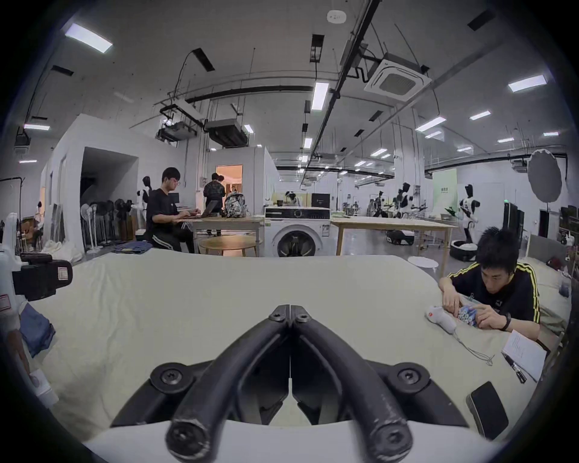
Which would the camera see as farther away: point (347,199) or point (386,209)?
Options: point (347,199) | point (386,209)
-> point (347,199)
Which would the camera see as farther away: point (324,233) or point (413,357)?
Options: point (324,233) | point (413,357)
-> point (324,233)
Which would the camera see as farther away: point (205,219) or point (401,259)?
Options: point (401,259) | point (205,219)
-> point (205,219)
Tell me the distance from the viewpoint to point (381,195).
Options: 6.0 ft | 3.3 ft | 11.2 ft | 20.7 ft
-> 20.7 ft
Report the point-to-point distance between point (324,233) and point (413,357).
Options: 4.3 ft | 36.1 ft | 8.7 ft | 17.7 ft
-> 4.3 ft
